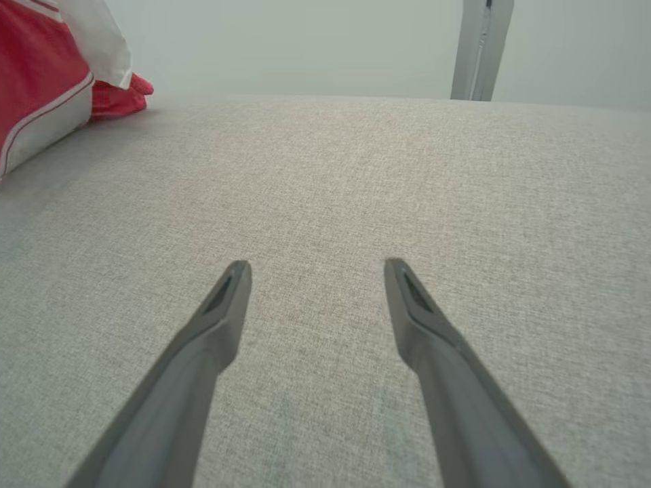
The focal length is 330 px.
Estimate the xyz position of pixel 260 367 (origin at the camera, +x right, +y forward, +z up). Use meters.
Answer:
(-0.033, 0.170, -0.063)

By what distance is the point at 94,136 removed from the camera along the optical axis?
1.284 ft

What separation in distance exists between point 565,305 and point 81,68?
459 mm

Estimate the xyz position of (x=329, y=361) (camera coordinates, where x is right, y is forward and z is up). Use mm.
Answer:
(2, 167, -59)

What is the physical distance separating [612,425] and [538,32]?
0.627 meters

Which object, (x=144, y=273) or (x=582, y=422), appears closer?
(x=582, y=422)

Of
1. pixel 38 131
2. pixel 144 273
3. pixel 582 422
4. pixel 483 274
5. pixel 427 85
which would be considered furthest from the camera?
pixel 427 85

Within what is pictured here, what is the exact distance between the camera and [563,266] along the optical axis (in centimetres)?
19.0

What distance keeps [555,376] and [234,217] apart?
20.9cm

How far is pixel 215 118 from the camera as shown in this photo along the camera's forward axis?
388 millimetres

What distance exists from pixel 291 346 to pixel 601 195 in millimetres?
226

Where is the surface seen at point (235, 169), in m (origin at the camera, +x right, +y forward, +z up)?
(-0.080, 0.293, 0.067)

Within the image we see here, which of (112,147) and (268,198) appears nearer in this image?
(268,198)

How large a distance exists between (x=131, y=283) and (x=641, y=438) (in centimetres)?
27.3

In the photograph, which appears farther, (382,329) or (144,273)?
(144,273)

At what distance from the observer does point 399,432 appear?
0.477 feet

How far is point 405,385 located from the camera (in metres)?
0.157

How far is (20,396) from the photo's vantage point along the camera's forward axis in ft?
0.585

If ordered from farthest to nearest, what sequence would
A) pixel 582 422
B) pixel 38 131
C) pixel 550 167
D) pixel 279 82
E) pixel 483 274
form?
pixel 279 82 > pixel 38 131 > pixel 550 167 > pixel 483 274 > pixel 582 422

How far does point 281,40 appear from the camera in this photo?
0.673 meters

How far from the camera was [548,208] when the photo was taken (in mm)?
223

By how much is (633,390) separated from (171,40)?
3.077ft

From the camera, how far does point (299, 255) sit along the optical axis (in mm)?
214
